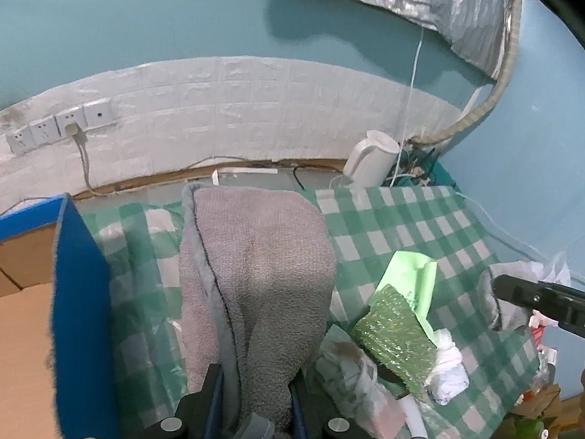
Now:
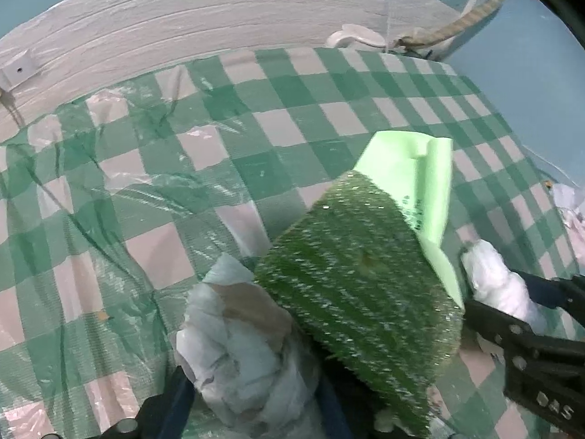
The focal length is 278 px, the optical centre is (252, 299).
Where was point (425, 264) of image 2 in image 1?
[419, 326]
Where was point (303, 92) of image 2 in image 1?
[359, 223]
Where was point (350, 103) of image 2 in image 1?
[383, 231]
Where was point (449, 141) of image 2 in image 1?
[435, 263]
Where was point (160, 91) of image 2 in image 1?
hidden
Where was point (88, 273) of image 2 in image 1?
hidden
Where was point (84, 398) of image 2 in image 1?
hidden
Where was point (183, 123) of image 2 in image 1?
hidden
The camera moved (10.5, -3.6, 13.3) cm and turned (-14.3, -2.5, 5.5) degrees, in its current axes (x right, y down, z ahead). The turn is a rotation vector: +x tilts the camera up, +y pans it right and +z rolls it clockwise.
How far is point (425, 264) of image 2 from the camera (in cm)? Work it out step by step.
In image 1: (419, 326)
Lens distortion: too large to triangulate
Estimated depth ~ 10.3 cm
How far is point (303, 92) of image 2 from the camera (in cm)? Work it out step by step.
In image 1: (359, 223)
Lens distortion: too large to triangulate
Estimated depth ~ 17.4 cm
